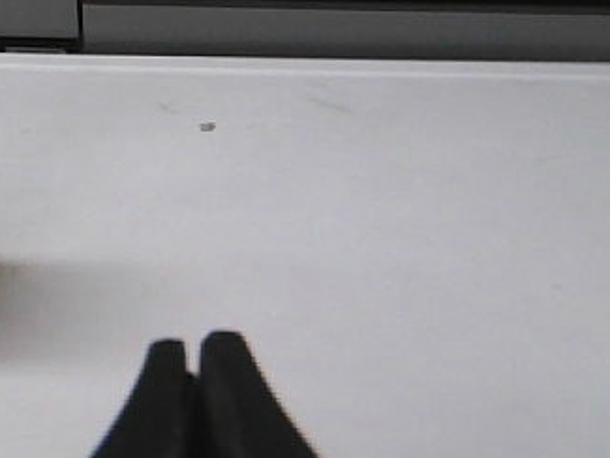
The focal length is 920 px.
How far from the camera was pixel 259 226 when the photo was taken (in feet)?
1.394

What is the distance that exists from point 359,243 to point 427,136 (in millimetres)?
110

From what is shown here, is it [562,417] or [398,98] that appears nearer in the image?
[562,417]

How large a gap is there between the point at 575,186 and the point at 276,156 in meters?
0.146

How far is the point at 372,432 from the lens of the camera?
32.9 cm

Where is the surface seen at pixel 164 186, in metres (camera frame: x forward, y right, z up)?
(0.447, -0.069, 0.020)

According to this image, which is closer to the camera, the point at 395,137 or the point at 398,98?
the point at 395,137

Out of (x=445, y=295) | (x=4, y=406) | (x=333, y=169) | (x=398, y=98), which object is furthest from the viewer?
(x=398, y=98)

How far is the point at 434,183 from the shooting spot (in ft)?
1.527

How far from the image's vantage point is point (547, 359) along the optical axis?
36.8cm

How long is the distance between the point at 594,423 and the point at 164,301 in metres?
0.164

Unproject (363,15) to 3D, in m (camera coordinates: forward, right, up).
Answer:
(0.574, 0.036, 0.132)

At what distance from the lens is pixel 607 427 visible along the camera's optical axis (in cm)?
34.2

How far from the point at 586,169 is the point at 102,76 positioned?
0.897ft

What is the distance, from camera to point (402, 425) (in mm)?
333

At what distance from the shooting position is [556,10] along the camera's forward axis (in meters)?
0.585

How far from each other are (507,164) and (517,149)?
0.018 m

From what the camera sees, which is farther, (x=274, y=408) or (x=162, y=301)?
(x=162, y=301)

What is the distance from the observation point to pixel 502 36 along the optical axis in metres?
0.589

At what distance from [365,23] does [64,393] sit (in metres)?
0.333

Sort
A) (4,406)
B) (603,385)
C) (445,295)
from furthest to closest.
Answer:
(445,295) → (603,385) → (4,406)

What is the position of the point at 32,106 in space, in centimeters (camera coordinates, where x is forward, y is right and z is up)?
(50.4, -15.3, 6.9)

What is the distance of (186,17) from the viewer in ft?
1.856
